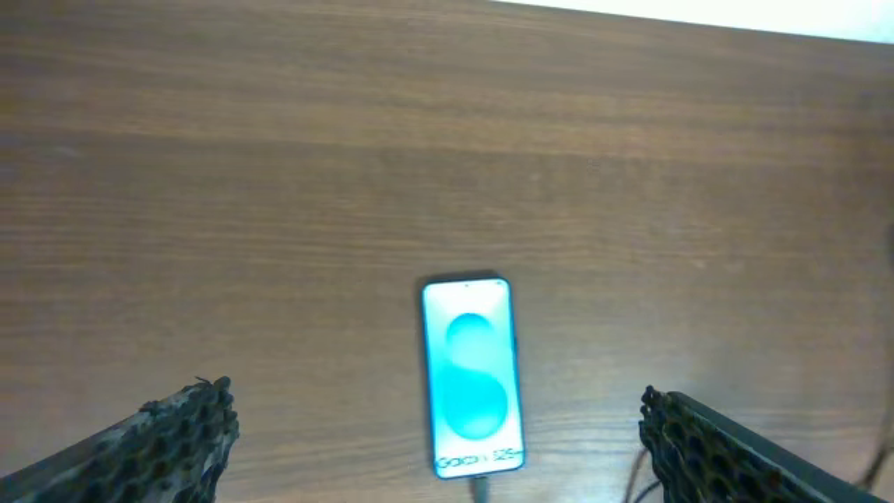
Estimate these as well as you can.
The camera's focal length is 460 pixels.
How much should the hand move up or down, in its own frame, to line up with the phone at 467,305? 0.135 m down
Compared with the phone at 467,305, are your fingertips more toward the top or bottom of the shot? bottom
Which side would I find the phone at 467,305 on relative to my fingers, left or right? right
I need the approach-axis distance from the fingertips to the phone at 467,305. 0.251 m
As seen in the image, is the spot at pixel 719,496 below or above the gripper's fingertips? below
